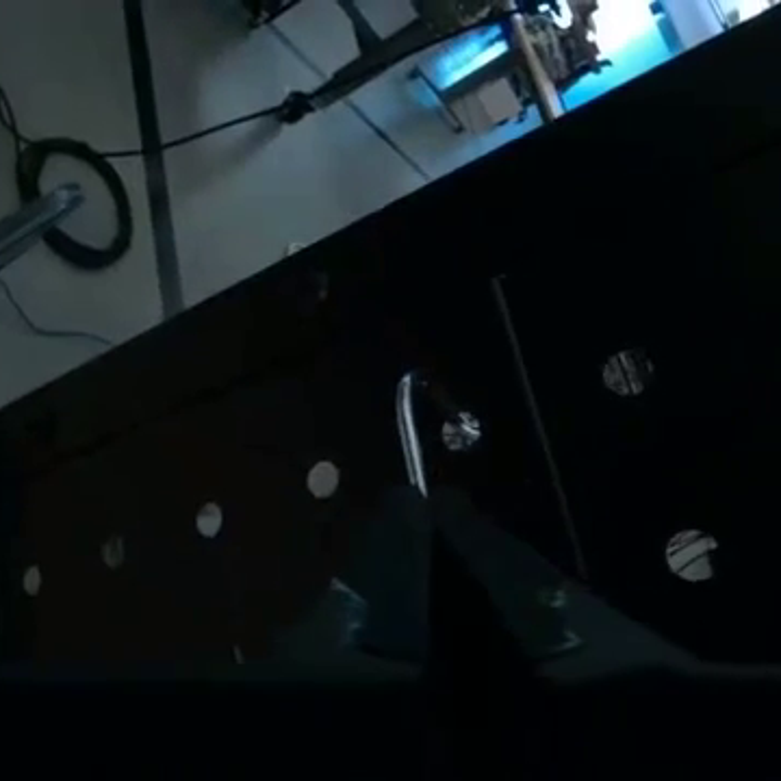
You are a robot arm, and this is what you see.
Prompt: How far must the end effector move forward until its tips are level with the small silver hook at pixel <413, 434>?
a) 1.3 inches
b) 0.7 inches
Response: a)

